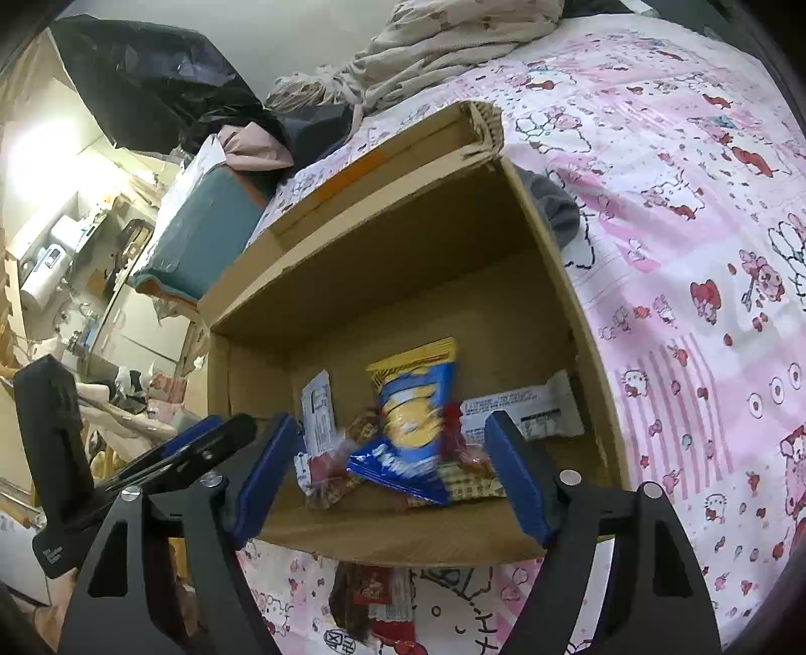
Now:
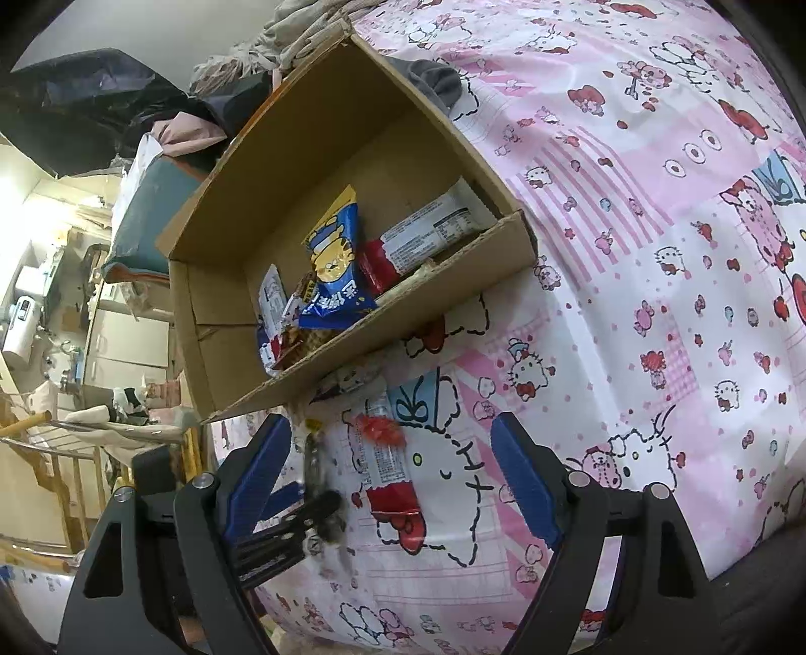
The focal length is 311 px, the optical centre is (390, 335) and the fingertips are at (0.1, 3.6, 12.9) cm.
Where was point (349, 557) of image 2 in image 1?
out of view
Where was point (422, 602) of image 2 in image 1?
out of view
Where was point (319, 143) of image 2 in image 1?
[419, 266]
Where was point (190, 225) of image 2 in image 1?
[244, 307]
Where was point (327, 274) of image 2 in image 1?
[403, 436]
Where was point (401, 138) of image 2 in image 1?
[511, 286]
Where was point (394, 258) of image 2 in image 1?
[469, 436]
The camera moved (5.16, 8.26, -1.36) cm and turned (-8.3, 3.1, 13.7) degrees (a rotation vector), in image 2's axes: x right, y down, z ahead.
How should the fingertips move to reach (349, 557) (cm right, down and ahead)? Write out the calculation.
In image 1: out of view, so can't triangulate
Depth ≈ 21.2 cm
Right of the camera ≈ -3.5 cm
Down from the camera ≈ 18.7 cm
Offset = (right, down, depth) - fingertips = (-3.5, 18.7, 21.2) - (0.1, 3.6, 12.9) = (-3.6, 15.1, 8.3) cm
If I closed now, would that point be between the fingertips? no
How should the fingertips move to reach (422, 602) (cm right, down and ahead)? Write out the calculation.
In image 1: out of view, so can't triangulate
Depth ≈ 16.3 cm
Right of the camera ≈ 2.4 cm
Down from the camera ≈ 19.4 cm
Offset = (right, down, depth) - fingertips = (2.4, 19.4, 16.3) - (0.1, 3.6, 12.9) = (2.3, 15.8, 3.4) cm
If I closed now, would that point be between the fingertips? no
